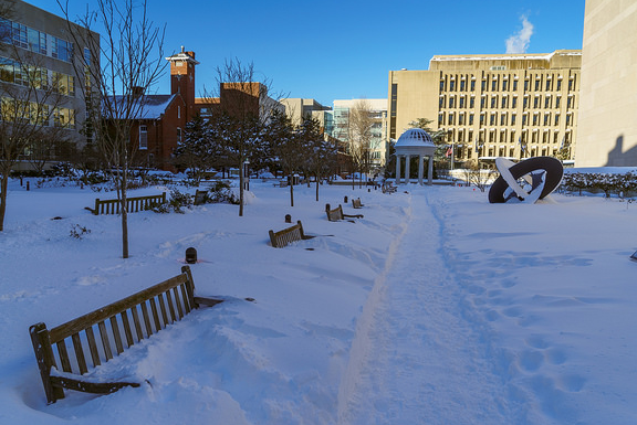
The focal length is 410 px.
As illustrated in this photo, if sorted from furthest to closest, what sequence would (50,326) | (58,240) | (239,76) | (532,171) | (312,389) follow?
(532,171) → (239,76) → (58,240) → (50,326) → (312,389)

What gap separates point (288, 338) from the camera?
446 centimetres

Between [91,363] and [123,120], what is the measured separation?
16.7 ft

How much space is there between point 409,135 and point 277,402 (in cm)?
4378

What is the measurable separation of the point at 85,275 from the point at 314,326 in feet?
12.2

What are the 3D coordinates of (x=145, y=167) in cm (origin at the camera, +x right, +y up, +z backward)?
(-1402, 368, -3321)

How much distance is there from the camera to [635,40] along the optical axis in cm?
3209

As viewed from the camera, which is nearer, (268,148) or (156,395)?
(156,395)

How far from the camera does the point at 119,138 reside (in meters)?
7.68

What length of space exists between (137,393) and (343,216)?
1140 centimetres

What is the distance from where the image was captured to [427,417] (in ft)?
11.3

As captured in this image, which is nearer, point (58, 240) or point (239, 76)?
point (58, 240)

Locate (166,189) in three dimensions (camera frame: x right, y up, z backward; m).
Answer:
(-7.65, 1.17, -20.61)

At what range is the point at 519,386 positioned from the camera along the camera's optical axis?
3.84m

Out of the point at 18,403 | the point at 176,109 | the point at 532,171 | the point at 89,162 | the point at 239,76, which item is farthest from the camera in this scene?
the point at 176,109

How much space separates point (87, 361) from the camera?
3.70 meters

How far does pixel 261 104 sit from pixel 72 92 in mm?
32312

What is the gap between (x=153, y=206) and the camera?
1322cm

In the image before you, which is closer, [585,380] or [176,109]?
[585,380]

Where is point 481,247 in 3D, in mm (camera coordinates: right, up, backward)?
(4109, -889, -10288)

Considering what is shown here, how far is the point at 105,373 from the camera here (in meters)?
3.44

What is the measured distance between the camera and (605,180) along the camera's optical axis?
2423 cm

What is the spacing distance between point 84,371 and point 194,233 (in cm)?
688
